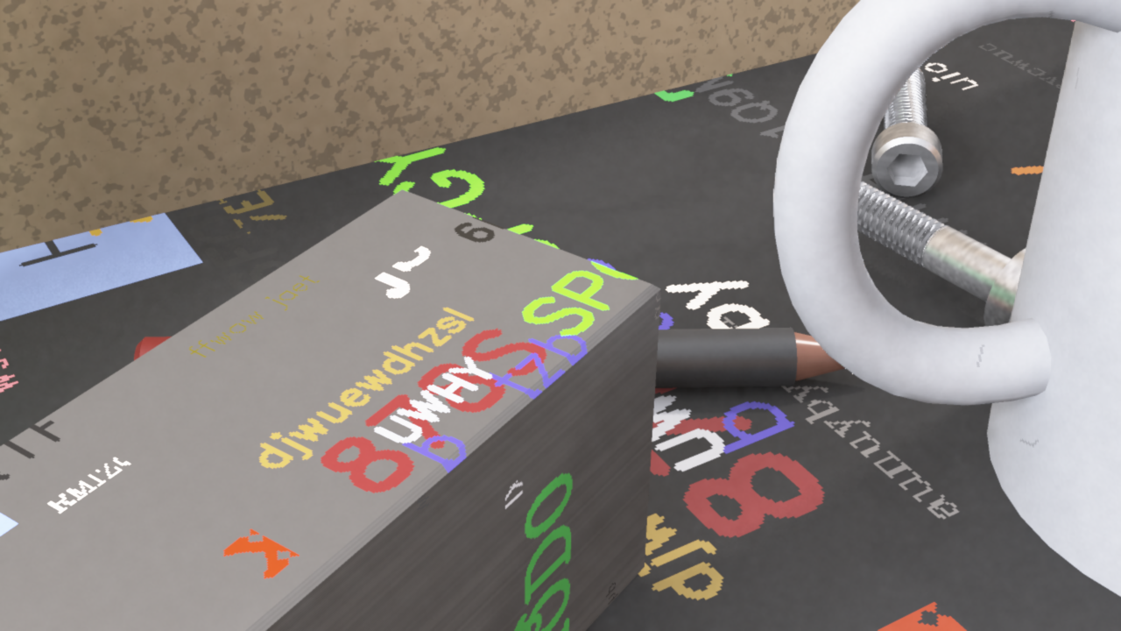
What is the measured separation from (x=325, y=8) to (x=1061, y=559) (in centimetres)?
15.0

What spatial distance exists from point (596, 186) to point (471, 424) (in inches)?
5.26

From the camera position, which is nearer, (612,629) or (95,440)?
(95,440)

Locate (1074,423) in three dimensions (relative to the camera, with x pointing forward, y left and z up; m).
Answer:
(0.193, -0.064, -0.014)

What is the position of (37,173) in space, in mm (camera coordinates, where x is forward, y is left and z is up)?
(255, 87, 24)

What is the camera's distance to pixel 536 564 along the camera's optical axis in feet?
0.560

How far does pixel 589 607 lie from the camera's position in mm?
188

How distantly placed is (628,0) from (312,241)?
80 millimetres

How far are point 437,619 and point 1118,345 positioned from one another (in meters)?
0.087

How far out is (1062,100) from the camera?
0.626ft

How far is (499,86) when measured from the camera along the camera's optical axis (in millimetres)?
292

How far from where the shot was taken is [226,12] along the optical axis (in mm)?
257

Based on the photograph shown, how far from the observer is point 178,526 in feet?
0.458

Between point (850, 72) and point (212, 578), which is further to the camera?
point (850, 72)

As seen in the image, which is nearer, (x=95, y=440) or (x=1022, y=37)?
(x=95, y=440)

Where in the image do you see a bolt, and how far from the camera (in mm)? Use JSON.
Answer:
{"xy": [907, 145], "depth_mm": 271}

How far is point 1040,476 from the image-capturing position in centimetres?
20.2

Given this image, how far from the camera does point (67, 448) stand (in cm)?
14.8
